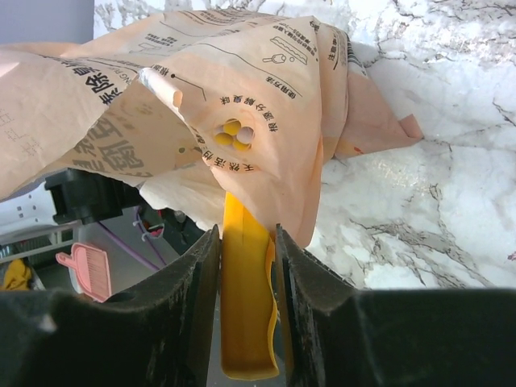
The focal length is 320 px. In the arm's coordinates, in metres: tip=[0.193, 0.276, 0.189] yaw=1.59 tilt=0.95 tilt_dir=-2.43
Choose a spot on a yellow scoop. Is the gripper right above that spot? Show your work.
Yellow scoop: pixel (247, 302)
Spot straight below the gripper: (247, 237)
Offset right in the picture ≈ 0.015 m
Offset up in the picture ≈ -0.022 m
Picture right, in the arm's axes = (cos(yaw), sin(yaw)) = (cos(1.59), sin(1.59)) = (-0.019, 1.000)
Picture up, in the arm's axes = (-sin(yaw), cos(yaw)) = (-1.000, -0.019)
Move = offset right * picture right + offset up * picture up = 0.015 * (-0.019, 1.000) + (-0.022) * (-1.000, -0.019) = (0.022, 0.015) m
New position = tip + move = (0.193, 0.276) + (0.022, 0.015) = (0.215, 0.291) m
Distance to move = sqrt(0.022^2 + 0.015^2) = 0.027 m
Lined up (within 0.02 m)? 0.027 >= 0.02, so no
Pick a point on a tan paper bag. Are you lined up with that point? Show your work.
Tan paper bag: pixel (269, 82)
Spot straight below the gripper: (247, 237)
Offset right in the picture ≈ -0.012 m (measured parallel to the ground, though from here the point appears right of the landing spot)
Offset up in the picture ≈ 0.073 m
Picture right, in the arm's axes = (cos(yaw), sin(yaw)) = (cos(1.59), sin(1.59)) = (-0.019, 1.000)
Picture up, in the arm's axes = (-sin(yaw), cos(yaw)) = (-1.000, -0.019)
Move = offset right * picture right + offset up * picture up = -0.012 * (-0.019, 1.000) + 0.073 * (-1.000, -0.019) = (-0.073, -0.013) m
New position = tip + move = (0.193, 0.276) + (-0.073, -0.013) = (0.120, 0.263) m
Distance to move = sqrt((-0.073)^2 + (-0.013)^2) = 0.074 m
Lined up (within 0.02 m)? 0.074 >= 0.02, so no
